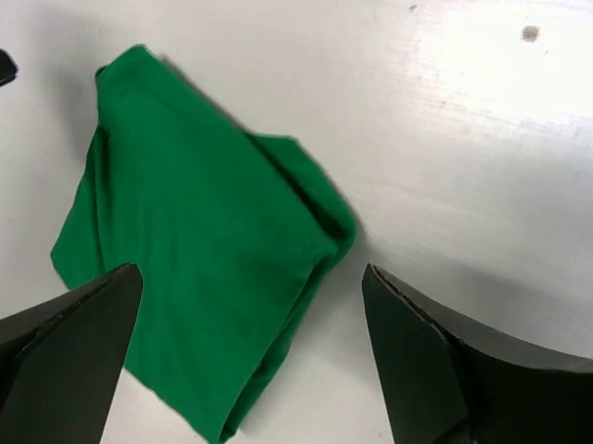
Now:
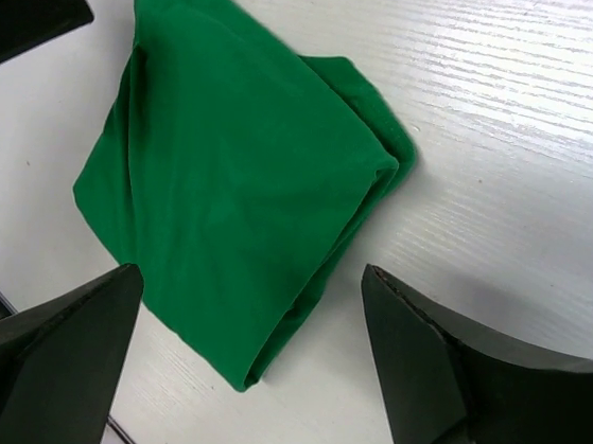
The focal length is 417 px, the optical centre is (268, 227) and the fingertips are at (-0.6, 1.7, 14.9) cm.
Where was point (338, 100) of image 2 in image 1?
[283, 184]
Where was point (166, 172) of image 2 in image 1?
[132, 246]
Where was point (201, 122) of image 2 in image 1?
[160, 203]
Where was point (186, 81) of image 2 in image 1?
[144, 164]
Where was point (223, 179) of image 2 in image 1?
[183, 257]
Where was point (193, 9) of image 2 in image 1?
[148, 93]
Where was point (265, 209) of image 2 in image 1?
[223, 286]
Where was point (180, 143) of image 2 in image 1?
[144, 221]
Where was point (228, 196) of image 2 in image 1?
[189, 273]
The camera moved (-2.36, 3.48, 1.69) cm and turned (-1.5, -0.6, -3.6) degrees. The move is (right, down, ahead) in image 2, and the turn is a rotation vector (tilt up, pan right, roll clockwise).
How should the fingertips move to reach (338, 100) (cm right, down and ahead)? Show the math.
Same point in image 1: (283, 184)
Lens distortion: small
With the camera's turn undone = (283, 184) rotated by (1.5, 0.6, 3.6) degrees = (290, 174)
Parallax in y = 174 − 100 = 74 px
Pixels from centre = 174 − 227 = -53 px
Depth = (focal length × move down − pixels from centre × move ahead) / parallax = (417 × 3.48 − (-53) × 1.69) / 74 = (1451.16 − (-89.57)) / 74 = 1540.73 / 74 = 20.8 cm
Right of the camera = (x − centre x) × depth / focal length = (338 − 268) × 20.8 / 417 = 3.5 cm
Down from the camera = (y − centre y) × depth / focal length = (100 − 227) × 20.8 / 417 = -6.3 cm
From the fingertips = (right, down, depth) − fingertips = (3.5, -6.3, 20.8) − (-0.6, 1.7, 14.9) = (4.1, -8.0, 5.9) cm
Between the fingers? no
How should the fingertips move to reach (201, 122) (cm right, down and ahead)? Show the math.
Same point in image 1: (160, 203)
Lens distortion: small
With the camera's turn undone = (160, 203) rotated by (1.5, 0.6, 3.6) degrees = (166, 186)
Parallax in y = 186 − 122 = 64 px
Pixels from centre = 186 − 227 = -41 px
Depth = (focal length × move down − pixels from centre × move ahead) / parallax = (417 × 3.48 − (-41) × 1.69) / 64 = (1451.16 − (-69.29)) / 64 = 1520.45 / 64 = 23.8 cm
Right of the camera = (x − centre x) × depth / focal length = (201 − 268) × 23.8 / 417 = -3.8 cm
Down from the camera = (y − centre y) × depth / focal length = (122 − 227) × 23.8 / 417 = -6.0 cm
From the fingertips = (right, down, depth) − fingertips = (-3.8, -6.0, 23.8) − (-0.6, 1.7, 14.9) = (-3.2, -7.7, 8.9) cm
Between the fingers? no
